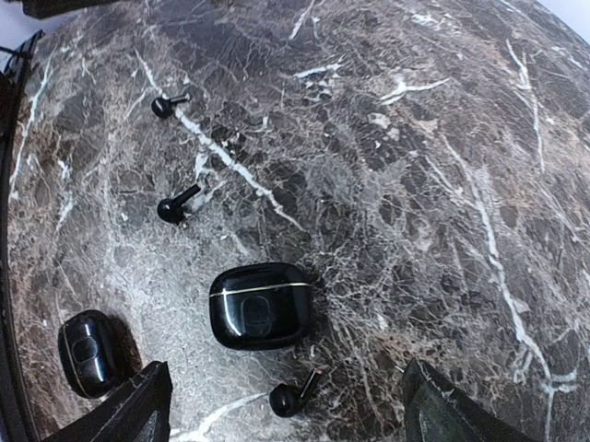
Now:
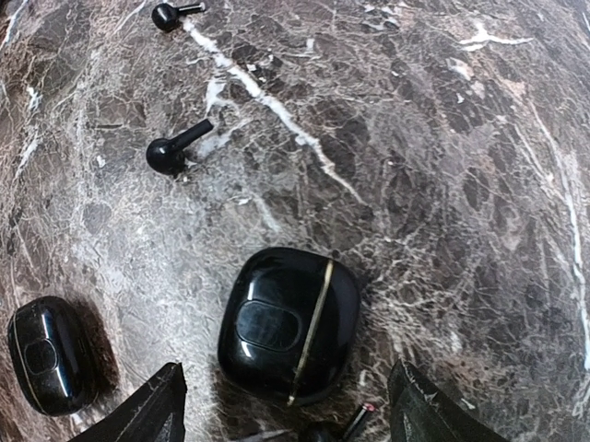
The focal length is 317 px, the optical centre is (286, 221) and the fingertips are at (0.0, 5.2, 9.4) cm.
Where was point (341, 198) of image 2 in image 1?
[288, 229]
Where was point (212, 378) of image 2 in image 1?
[207, 358]
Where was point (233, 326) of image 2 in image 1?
[219, 320]
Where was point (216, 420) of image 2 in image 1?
[211, 390]
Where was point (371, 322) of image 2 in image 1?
[315, 310]
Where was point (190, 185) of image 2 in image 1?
[188, 229]
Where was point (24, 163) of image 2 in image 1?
[63, 220]
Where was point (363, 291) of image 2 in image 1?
[307, 289]
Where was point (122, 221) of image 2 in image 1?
[142, 256]
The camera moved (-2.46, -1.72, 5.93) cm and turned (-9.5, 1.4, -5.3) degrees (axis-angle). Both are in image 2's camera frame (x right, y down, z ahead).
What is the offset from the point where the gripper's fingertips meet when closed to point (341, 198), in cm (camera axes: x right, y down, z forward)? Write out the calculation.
Match in image 1: (288, 229)
Lens distortion: small
Corrected for the turn = (288, 229) rotated by (9.5, -1.4, 5.3) degrees = (282, 176)
Parallax in x = 282 − 341 = -59 px
Pixels from centre = 282 − 286 = -4 px
Depth = (focal length × move right − pixels from centre × move ahead) ÷ parallax = (317 × (-2.46) − (-4) × 5.93) ÷ (-59) = (-779.82 − (-23.72)) ÷ (-59) = -756.1 ÷ (-59) = 12.8 cm
Right of the camera = (x − centre x) × depth ÷ focal length = (341 − 286) × 12.8 ÷ 317 = 2.2 cm
Down from the camera = (y − centre y) × depth ÷ focal length = (198 − 221) × 12.8 ÷ 317 = -0.9 cm
From the fingertips = (right, down, depth) − fingertips = (2.2, -0.9, 12.8) − (0.0, 5.2, 9.4) = (2.2, -6.1, 3.4) cm
If I closed now, would that point be between the fingertips? no
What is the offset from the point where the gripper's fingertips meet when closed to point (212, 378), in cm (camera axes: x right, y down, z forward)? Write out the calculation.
Match in image 1: (207, 358)
Lens distortion: noticeable, but triangulation still works here
Corrected for the turn = (207, 358) rotated by (9.5, -1.4, 5.3) degrees = (194, 292)
Parallax in y = 292 − 378 = -86 px
Pixels from centre = 292 − 221 = 71 px
Depth = (focal length × move down − pixels from centre × move ahead) ÷ parallax = (317 × (-1.72) − 71 × 5.93) ÷ (-86) = (-545.24 − 421.03) ÷ (-86) = -966.27 ÷ (-86) = 11.2 cm
Right of the camera ≈ -2.9 cm
Down from the camera ≈ 6.2 cm
From the fingertips = (right, down, depth) − fingertips = (-2.9, 6.2, 11.2) − (0.0, 5.2, 9.4) = (-2.9, 1.0, 1.8) cm
If I closed now, would that point be between the fingertips? maybe
